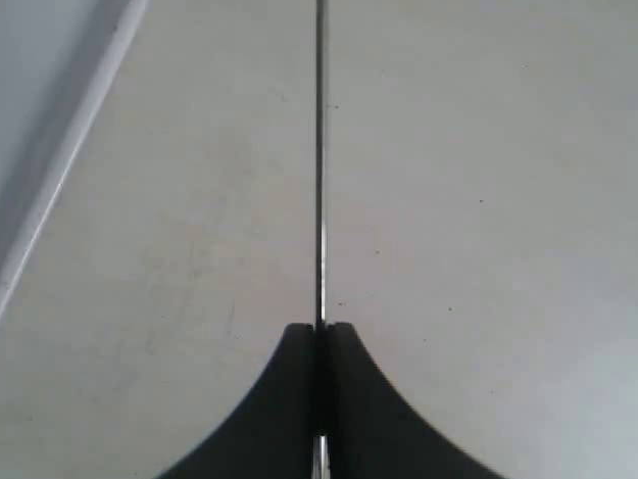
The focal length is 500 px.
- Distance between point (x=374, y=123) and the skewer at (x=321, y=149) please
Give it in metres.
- 0.027 metres.
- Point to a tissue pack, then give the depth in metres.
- I don't see a tissue pack.
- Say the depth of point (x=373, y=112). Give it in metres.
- 0.220 metres.
